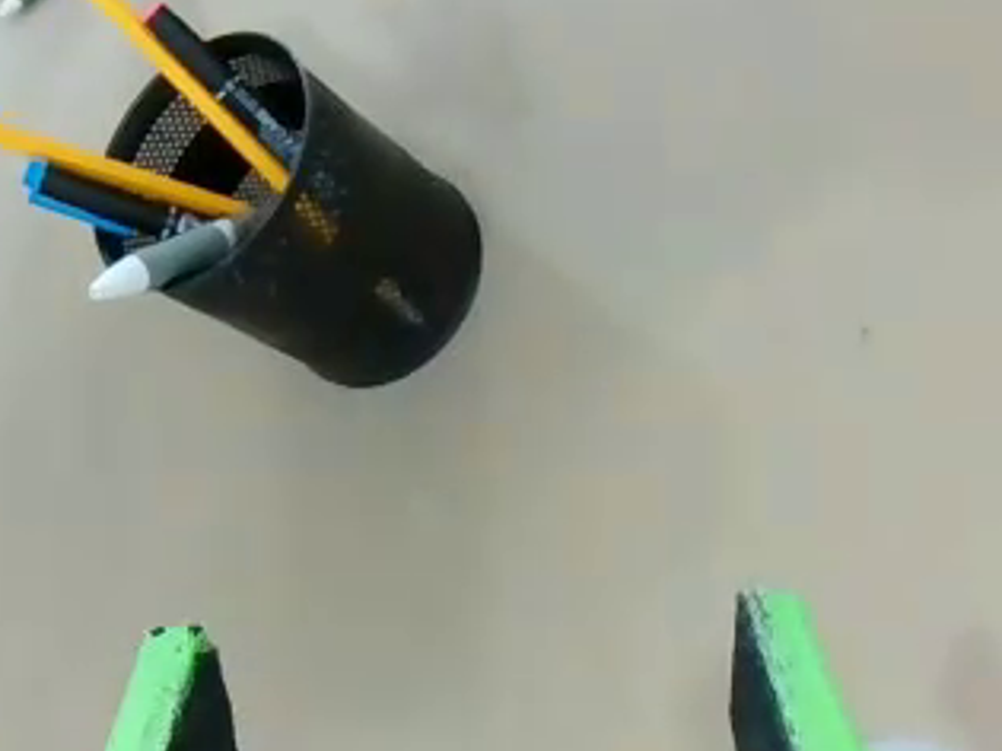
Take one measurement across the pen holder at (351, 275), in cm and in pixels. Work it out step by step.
True size ~ 12.5 cm
Edges: (136, 99), (439, 345)
Size in pixels = sqrt((439 - 136)**2 + (345 - 99)**2) = 390 px
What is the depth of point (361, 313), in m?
0.346
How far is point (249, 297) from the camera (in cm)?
32.0
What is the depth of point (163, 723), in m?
0.128
